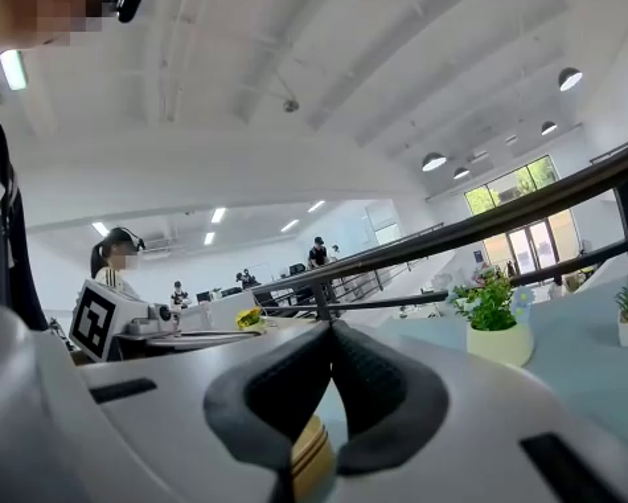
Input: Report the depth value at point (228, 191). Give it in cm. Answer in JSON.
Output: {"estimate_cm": 250.2}
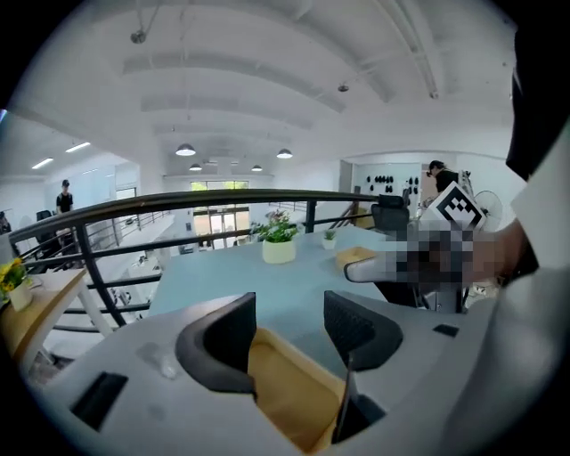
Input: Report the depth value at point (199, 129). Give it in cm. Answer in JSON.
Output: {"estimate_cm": 348.9}
